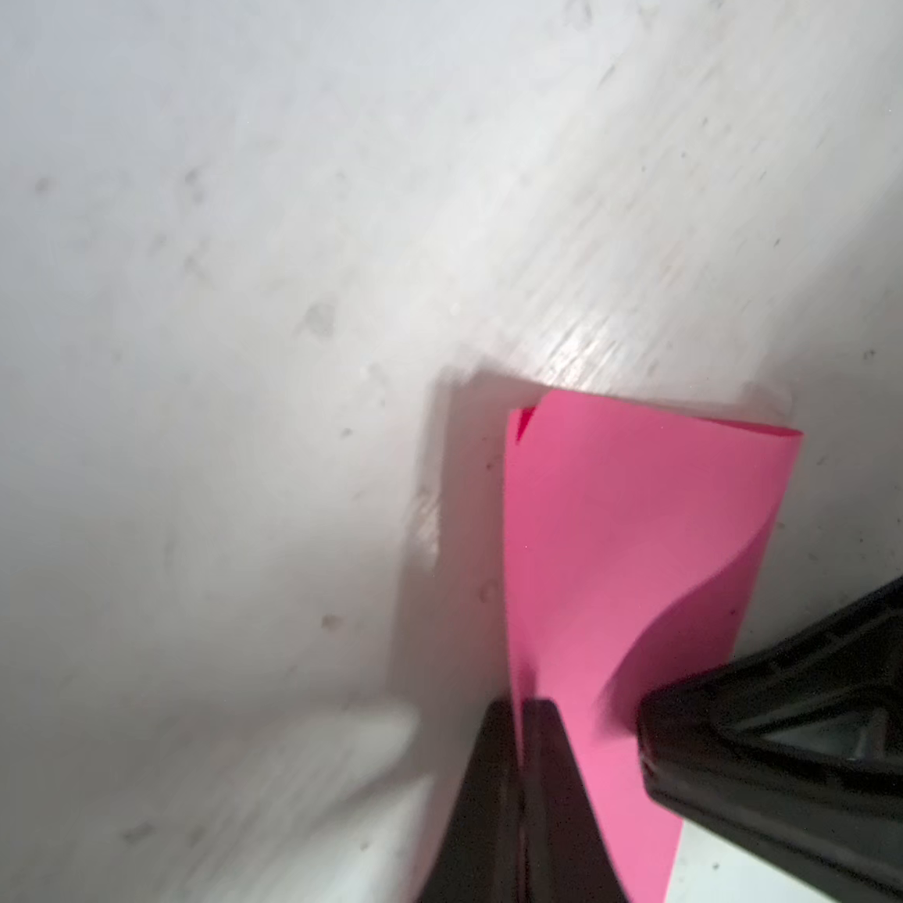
left or right from the jaws to the pink paper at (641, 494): right
Fingers up or down in cam image for the pink paper: up
